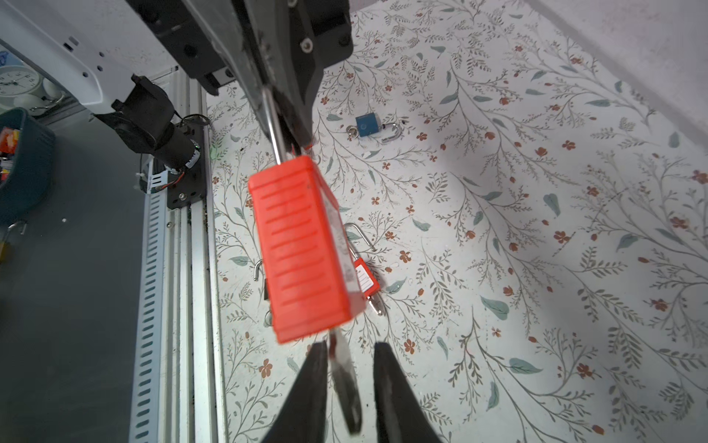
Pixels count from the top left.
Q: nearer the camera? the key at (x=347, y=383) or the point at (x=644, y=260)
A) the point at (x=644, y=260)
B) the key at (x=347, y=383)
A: B
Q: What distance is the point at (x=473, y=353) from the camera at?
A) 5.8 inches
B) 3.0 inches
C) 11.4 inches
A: C
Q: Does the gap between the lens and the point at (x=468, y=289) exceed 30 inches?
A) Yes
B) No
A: B
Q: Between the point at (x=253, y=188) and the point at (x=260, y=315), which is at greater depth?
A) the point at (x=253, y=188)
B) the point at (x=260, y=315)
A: B
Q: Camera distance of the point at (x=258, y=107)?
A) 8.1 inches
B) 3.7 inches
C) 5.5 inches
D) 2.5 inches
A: B
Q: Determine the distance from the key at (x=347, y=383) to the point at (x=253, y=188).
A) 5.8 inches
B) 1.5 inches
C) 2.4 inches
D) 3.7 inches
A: C
